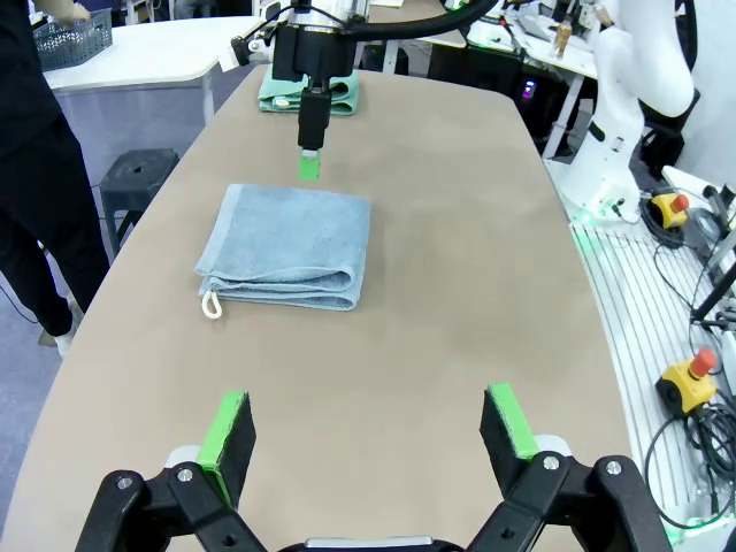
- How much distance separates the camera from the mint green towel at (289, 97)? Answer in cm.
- 70.1 centimeters
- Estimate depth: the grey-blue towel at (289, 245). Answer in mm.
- 480 millimeters
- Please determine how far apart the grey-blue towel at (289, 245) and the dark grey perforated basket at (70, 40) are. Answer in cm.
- 109.6 centimeters
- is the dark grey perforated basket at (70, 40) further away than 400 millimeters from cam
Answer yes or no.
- yes
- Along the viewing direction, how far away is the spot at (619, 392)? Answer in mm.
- 393 millimeters
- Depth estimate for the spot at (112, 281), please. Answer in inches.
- 16.7 inches
